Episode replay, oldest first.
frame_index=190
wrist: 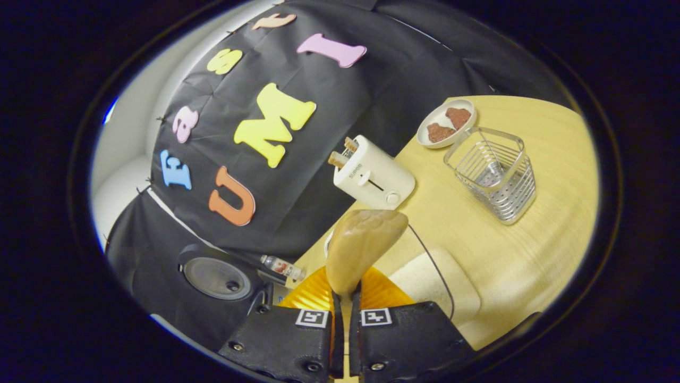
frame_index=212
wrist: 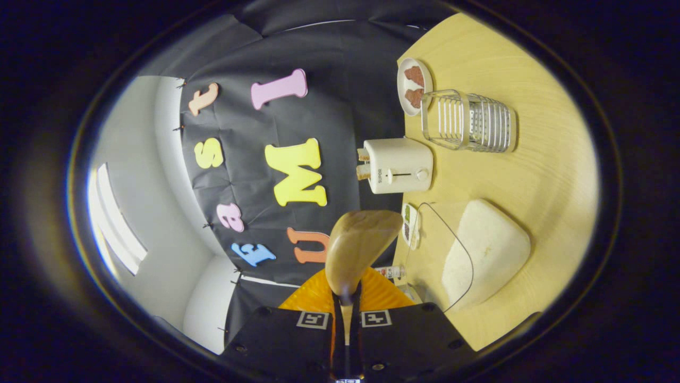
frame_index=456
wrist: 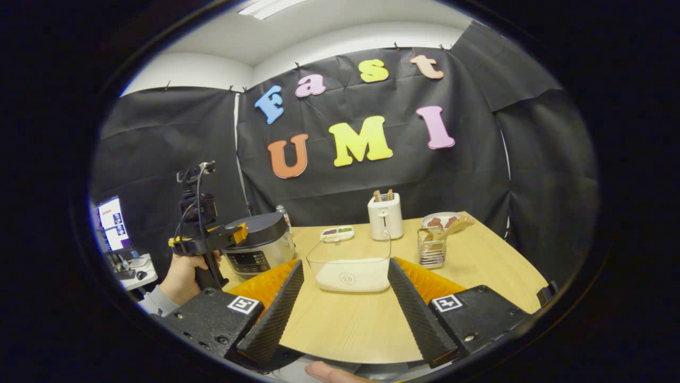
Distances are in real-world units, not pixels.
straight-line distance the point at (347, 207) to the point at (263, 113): 1009 mm
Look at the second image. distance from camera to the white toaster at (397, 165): 380 mm
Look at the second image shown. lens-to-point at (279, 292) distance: 1130 mm
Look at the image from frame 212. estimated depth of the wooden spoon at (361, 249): 85 mm
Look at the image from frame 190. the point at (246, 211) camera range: 779 mm
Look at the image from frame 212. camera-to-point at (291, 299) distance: 83 mm
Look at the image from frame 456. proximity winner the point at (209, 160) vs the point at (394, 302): The point at (394, 302)
